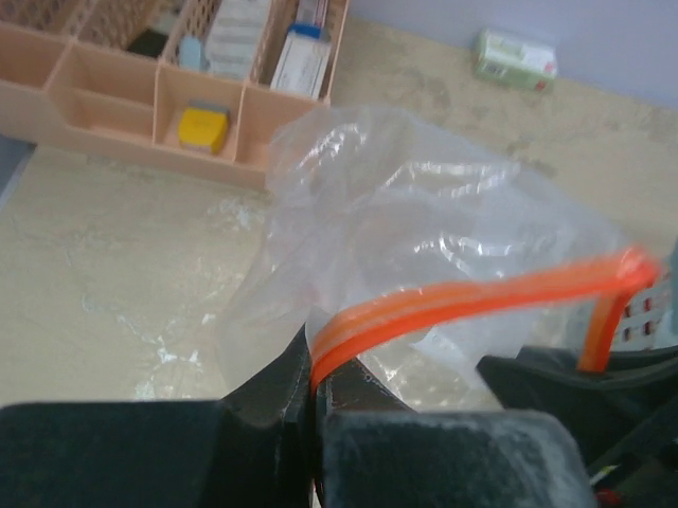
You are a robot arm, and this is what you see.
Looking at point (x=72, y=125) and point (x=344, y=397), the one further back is point (x=72, y=125).
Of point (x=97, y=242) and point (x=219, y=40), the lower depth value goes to point (x=97, y=242).
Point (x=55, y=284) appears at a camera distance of 38 centimetres.
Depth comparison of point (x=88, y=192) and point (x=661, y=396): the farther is point (x=88, y=192).
